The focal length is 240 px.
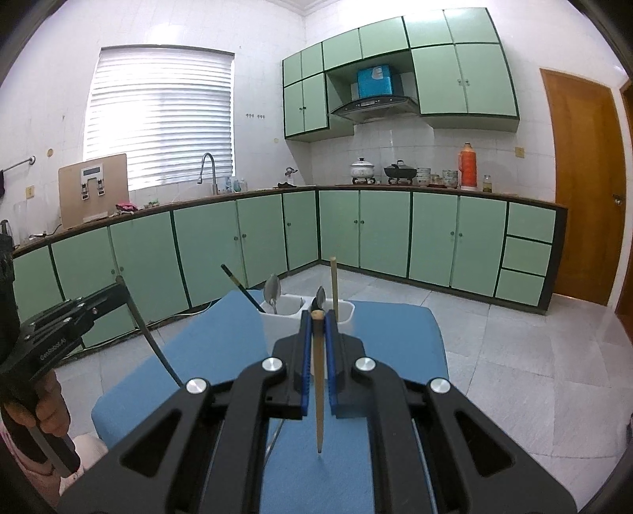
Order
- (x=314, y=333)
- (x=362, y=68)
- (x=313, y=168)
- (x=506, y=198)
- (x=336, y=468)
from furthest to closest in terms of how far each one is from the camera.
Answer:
(x=313, y=168) > (x=362, y=68) > (x=506, y=198) > (x=336, y=468) > (x=314, y=333)

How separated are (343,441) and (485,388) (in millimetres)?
958

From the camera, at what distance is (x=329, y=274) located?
2232 mm

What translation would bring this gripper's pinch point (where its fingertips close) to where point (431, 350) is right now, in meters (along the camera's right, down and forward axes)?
(0.224, 0.146, 0.296)

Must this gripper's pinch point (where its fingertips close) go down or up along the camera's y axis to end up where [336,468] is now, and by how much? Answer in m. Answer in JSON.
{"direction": "down", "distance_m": 0.223}

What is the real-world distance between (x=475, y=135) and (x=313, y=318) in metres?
2.299

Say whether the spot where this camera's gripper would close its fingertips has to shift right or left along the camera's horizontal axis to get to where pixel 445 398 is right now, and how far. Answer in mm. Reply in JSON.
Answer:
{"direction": "right", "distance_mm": 37}

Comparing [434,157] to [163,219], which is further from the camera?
[434,157]

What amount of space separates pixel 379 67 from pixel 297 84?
94.4 cm

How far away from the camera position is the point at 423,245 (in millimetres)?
1727

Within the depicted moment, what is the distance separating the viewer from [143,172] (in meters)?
1.506

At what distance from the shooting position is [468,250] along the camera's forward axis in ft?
4.896

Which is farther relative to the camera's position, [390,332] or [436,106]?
[436,106]

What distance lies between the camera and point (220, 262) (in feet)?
5.419

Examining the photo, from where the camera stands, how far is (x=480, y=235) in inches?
55.02

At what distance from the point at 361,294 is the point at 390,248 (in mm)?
464

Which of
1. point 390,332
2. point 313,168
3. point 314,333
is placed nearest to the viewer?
point 314,333

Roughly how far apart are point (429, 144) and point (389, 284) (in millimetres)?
1353

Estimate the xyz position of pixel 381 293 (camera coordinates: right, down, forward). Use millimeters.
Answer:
(482, 256, 1805)

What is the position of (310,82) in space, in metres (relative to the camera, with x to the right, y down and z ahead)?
(-0.088, -1.847, 2.043)

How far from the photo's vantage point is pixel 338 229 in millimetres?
2237

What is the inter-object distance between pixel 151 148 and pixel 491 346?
9.103ft

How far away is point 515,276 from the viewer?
1.276m

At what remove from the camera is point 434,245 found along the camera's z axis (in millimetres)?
1664

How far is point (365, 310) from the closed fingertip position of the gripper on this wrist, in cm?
49.1

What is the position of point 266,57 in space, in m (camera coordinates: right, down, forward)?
(-0.605, -2.314, 2.023)

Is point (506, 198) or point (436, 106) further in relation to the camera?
point (436, 106)
